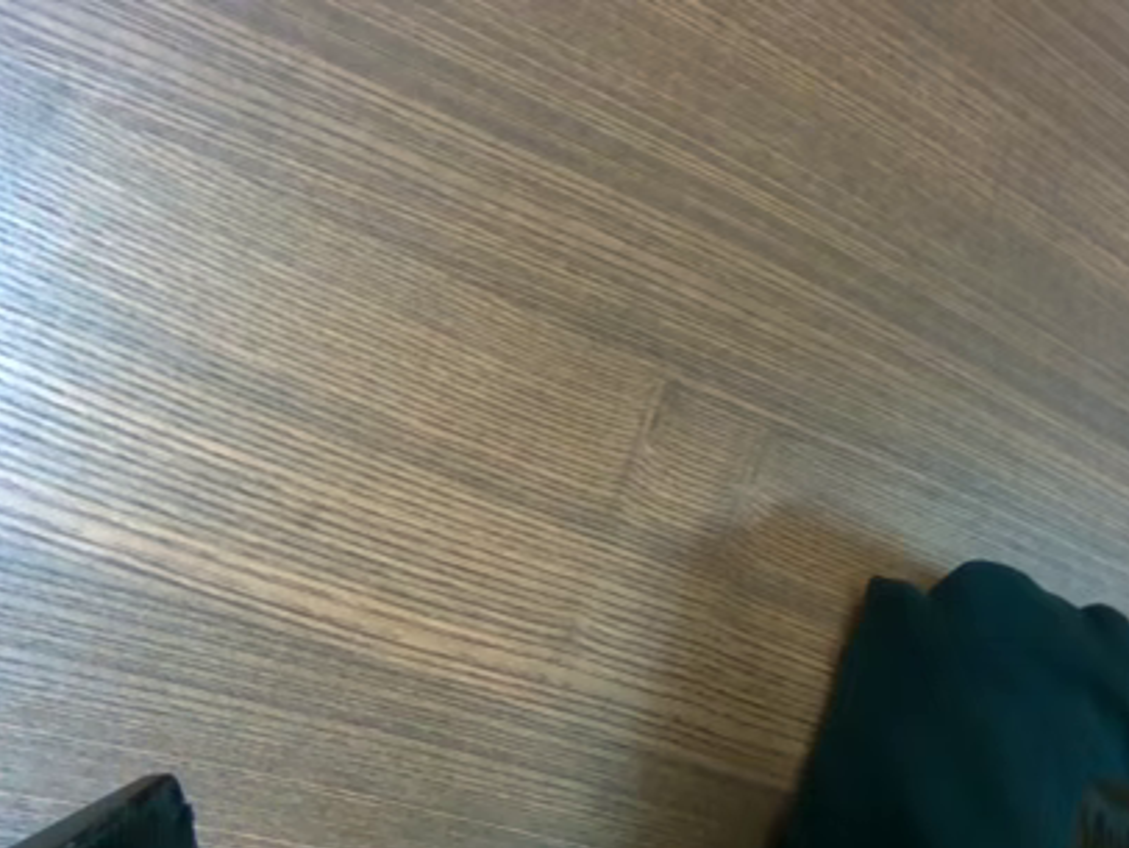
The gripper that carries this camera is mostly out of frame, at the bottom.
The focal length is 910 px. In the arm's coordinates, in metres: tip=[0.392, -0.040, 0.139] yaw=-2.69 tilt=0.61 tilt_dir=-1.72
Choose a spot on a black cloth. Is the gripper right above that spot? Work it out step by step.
Black cloth: at (999, 707)
Going straight down, the gripper lands at: (419, 650)
Error right in the image ≈ 0.149 m
Error up in the image ≈ -0.016 m
Image right, in the arm's axes = (cos(yaw), sin(yaw)) = (cos(-2.69), sin(-2.69)) = (-0.900, -0.436)
Image up, in the arm's axes = (-sin(yaw), cos(yaw)) = (0.436, -0.900)
Move = error right × image right + error up × image up = 0.149 × (-0.900, -0.436) + (-0.016) × (0.436, -0.900) = (-0.141, -0.051) m
New position = tip + move = (0.392, -0.040) + (-0.141, -0.051) = (0.251, -0.091) m
Distance to move = √((-0.141)² + (-0.051)²) = 0.150 m
Lined up (within 0.02 m)? 0.150 ≥ 0.02, so no
